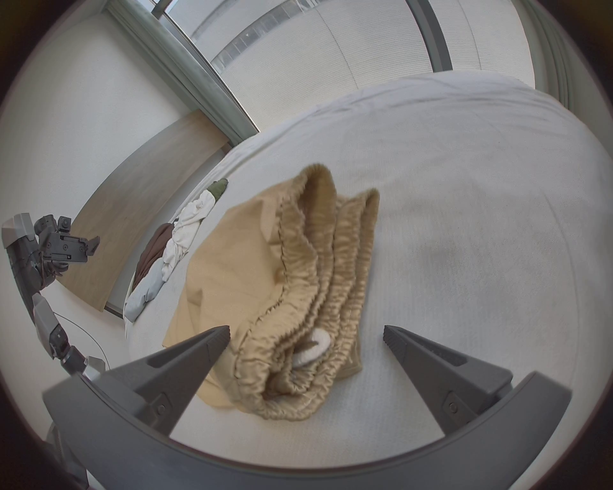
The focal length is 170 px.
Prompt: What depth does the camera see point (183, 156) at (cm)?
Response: 89.5 cm.

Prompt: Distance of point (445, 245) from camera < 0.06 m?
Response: No.

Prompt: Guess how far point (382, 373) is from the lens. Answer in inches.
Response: 3.1 in.

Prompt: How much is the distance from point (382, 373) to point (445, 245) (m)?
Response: 0.098 m.

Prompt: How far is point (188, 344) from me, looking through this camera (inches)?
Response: 2.4 in.

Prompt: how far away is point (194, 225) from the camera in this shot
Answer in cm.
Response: 40.8 cm.

